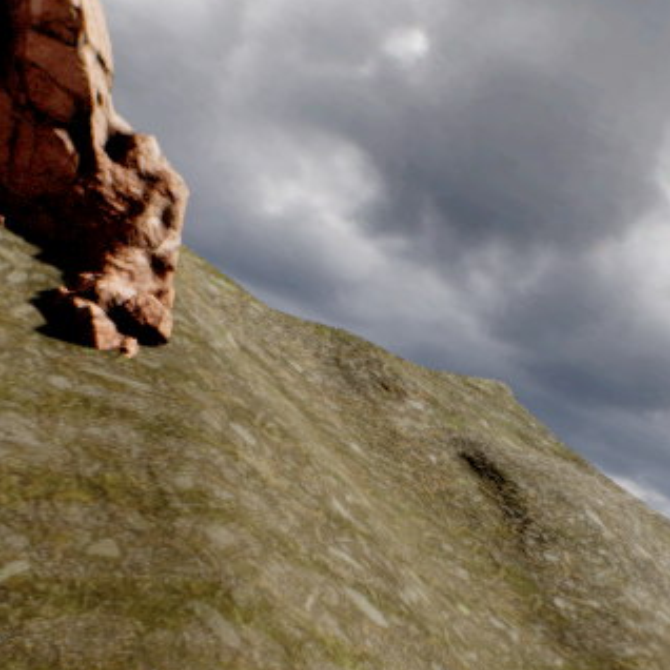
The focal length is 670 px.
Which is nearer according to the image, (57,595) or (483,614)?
(57,595)

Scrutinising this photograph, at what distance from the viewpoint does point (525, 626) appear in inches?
966

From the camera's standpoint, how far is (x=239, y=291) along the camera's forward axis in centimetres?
4879

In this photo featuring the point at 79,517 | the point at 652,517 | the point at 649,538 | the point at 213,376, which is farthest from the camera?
the point at 652,517

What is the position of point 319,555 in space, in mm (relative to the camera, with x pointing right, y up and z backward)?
(-420, -6232, -18291)

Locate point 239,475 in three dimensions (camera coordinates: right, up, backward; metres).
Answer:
(-2.56, -4.00, -18.75)

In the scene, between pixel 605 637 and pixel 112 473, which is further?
pixel 605 637

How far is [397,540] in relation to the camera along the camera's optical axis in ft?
80.9

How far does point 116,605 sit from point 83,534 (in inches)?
78.9

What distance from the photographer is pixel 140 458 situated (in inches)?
674

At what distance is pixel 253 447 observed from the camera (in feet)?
68.8

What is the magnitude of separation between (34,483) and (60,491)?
19.9 inches

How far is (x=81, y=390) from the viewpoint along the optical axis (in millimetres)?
18643

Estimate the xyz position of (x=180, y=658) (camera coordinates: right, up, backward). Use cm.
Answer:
(-282, -598, -1202)

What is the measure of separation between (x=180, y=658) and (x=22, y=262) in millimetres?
15146

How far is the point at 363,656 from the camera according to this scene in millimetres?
15533

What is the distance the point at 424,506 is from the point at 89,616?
21.1 meters

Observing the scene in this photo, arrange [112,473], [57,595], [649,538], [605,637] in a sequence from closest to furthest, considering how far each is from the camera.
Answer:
[57,595] < [112,473] < [605,637] < [649,538]

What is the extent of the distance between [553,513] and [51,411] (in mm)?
27281

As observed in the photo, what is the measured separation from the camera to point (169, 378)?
69.7 feet

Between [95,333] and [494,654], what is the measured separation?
52.6 ft

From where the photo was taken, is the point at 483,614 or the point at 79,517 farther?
the point at 483,614

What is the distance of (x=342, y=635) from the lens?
1567 cm
